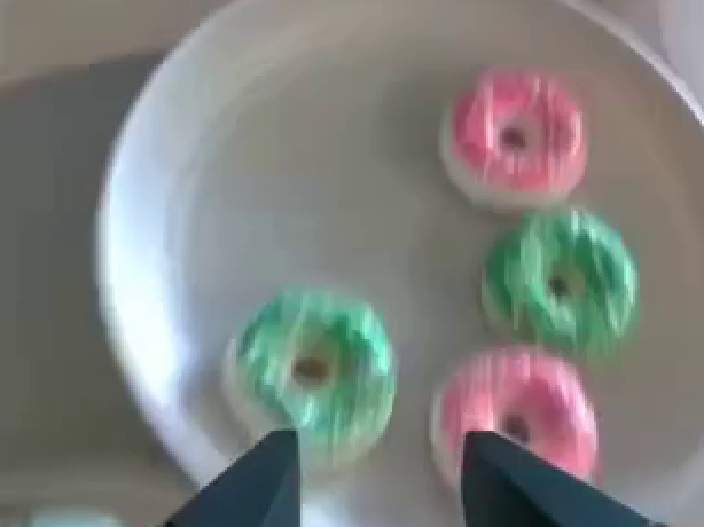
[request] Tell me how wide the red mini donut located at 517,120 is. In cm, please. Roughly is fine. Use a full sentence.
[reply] The width of the red mini donut located at 517,120 is 4 cm.
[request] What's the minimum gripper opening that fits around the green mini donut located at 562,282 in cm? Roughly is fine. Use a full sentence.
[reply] For the green mini donut located at 562,282, the width is 4 cm.
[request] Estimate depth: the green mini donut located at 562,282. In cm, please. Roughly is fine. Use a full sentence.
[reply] The range from the camera to the green mini donut located at 562,282 is 21 cm.
